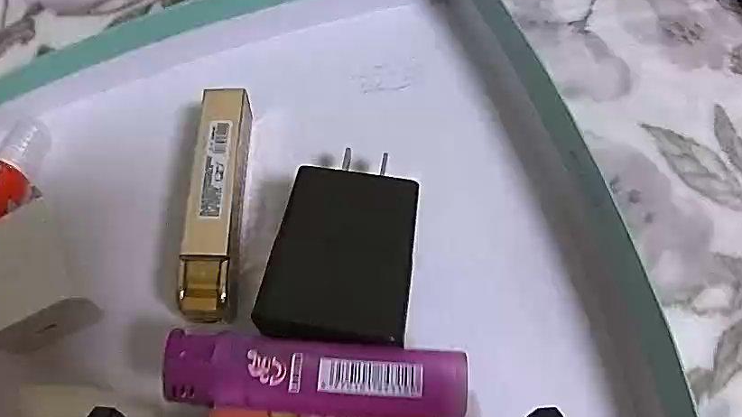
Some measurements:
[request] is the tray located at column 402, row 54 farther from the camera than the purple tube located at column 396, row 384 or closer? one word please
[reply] Farther
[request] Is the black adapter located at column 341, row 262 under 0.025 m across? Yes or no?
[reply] No
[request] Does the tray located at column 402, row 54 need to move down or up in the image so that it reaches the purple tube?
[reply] Down
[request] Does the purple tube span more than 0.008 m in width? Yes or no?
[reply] Yes
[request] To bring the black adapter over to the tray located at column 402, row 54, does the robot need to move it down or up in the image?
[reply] Up
